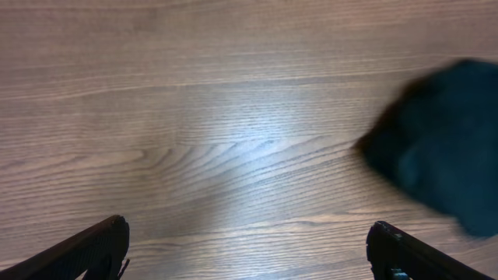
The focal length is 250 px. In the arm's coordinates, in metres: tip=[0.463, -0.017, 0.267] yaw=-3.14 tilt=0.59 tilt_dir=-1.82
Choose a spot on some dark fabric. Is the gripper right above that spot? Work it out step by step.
Dark fabric: at (429, 146)
Where the gripper would land: (218, 184)
Gap right in the picture ≈ 0.287 m
Gap up in the picture ≈ 0.055 m
Picture right, in the arm's axes = (cos(yaw), sin(yaw)) = (cos(-3.14), sin(-3.14)) = (-1.000, -0.002)
Picture up, in the arm's axes = (-sin(yaw), cos(yaw)) = (0.002, -1.000)
Move = gap right × picture right + gap up × picture up = 0.287 × (-1.000, -0.002) + 0.055 × (0.002, -1.000) = (-0.287, -0.056) m
Target = tip + move = (0.463, -0.017) + (-0.287, -0.056) = (0.176, -0.073) m
Length of the move = √((-0.287)² + (-0.056)²) = 0.292 m
Lined up (within 0.02 m)? 0.292 ≥ 0.02, so no
